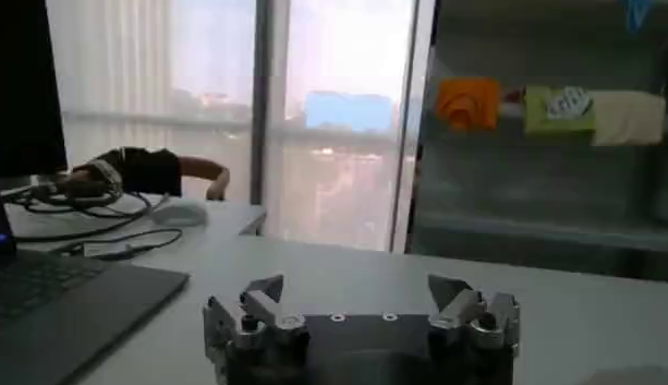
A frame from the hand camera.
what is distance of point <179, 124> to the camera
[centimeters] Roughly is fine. 186 centimeters.
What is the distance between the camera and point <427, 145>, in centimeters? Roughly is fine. 146 centimeters.
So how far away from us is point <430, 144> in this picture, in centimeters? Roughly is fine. 146 centimeters.
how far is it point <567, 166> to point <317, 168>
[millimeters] 1069 millimeters.
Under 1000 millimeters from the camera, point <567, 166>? No.
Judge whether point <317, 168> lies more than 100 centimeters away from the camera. Yes.
